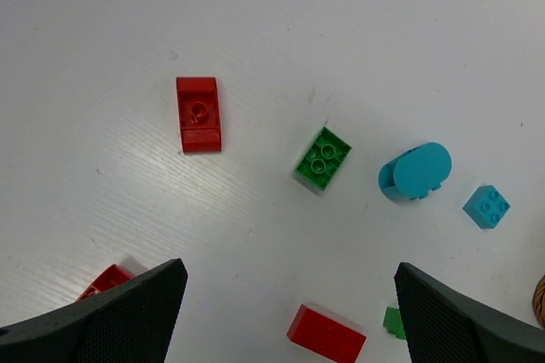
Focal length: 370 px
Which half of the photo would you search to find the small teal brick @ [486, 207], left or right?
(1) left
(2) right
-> (2) right
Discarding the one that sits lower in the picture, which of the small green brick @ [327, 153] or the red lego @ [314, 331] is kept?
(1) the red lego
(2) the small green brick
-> (2) the small green brick
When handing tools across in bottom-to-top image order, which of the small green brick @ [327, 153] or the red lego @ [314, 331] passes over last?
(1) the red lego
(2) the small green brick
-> (2) the small green brick
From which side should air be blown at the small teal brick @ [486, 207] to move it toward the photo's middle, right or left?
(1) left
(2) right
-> (2) right
